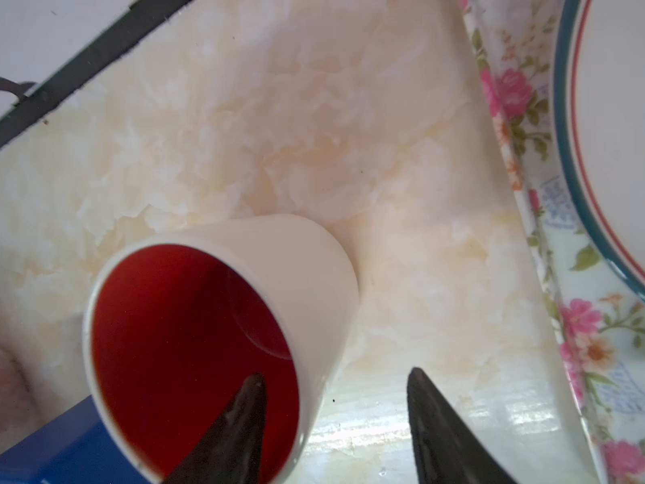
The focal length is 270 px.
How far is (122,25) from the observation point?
7.11 inches

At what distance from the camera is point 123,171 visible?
19.6 centimetres

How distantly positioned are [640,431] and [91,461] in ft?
0.934

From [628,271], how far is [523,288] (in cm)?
3.7

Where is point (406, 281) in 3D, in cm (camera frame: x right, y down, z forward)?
(4.5, 1.9, 14.1)

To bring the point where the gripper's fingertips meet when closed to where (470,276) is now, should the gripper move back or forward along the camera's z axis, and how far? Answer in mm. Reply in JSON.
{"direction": "forward", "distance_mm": 35}

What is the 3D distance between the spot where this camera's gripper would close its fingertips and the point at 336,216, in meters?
0.082

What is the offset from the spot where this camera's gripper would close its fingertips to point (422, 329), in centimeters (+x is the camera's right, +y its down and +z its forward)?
(4.7, -0.5, 4.6)

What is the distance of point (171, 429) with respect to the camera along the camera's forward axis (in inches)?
4.27

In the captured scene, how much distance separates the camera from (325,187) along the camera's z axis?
0.491 feet

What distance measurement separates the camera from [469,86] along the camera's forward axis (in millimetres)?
120

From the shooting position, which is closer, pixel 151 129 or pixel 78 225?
pixel 151 129

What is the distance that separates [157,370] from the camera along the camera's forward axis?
4.59 inches

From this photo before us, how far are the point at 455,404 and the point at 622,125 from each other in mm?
135

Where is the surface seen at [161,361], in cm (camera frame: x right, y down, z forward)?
(-6.7, 4.6, 11.9)

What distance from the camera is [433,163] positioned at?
0.130 meters

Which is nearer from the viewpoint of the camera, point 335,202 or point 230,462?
point 230,462

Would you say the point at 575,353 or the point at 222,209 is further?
the point at 222,209

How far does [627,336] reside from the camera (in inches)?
4.18

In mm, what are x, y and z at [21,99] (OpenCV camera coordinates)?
(-229, -101, 217)

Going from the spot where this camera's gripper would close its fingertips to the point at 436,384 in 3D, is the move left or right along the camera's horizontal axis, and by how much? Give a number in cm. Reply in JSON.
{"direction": "right", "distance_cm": 5.5}

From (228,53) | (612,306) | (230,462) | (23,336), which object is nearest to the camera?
(230,462)

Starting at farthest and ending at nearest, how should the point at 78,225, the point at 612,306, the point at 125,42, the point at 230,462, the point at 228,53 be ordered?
the point at 78,225
the point at 125,42
the point at 228,53
the point at 612,306
the point at 230,462

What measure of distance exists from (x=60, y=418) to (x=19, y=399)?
3.94 inches

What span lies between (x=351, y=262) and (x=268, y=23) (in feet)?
0.428

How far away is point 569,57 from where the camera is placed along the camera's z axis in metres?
0.088

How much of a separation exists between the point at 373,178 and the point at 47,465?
0.229 m
